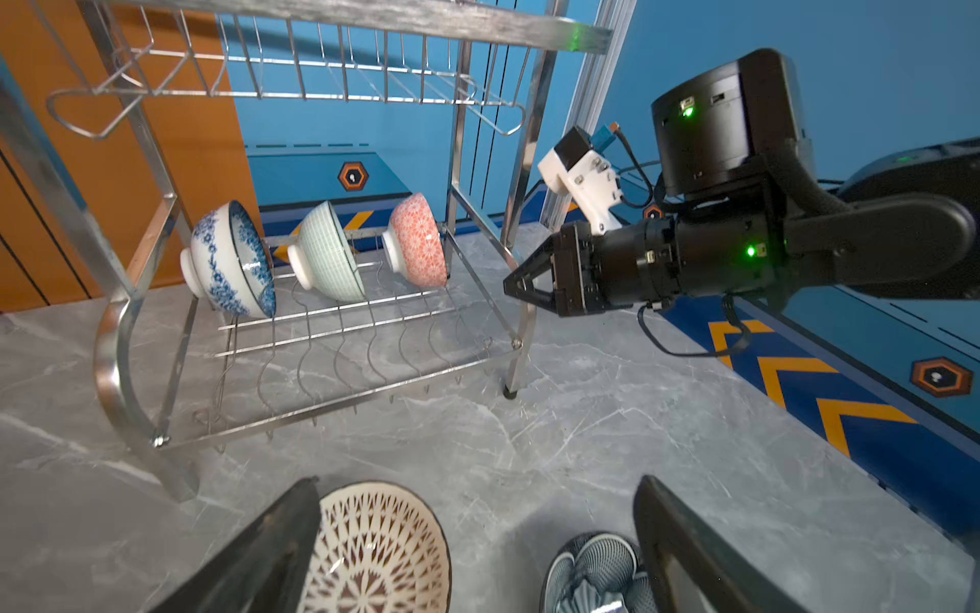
Question: What left/right and up/down correction puts the white lattice-patterned bowl located at (379, 563) dead ahead of the jaws?
Answer: Left by 3.0 in, then down by 7.9 in.

Question: Fingertips to the reddish-outside bowl located at (413, 222), what's the distance?
Answer: 13.3 in.

Question: how far do I still have to push forward to be even with the white lattice-patterned bowl located at (379, 563)
Answer: 3.5 in.

